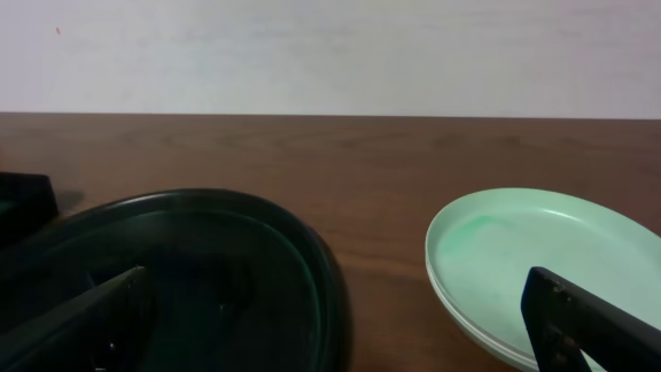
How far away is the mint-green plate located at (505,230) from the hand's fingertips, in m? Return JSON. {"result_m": 0.289}
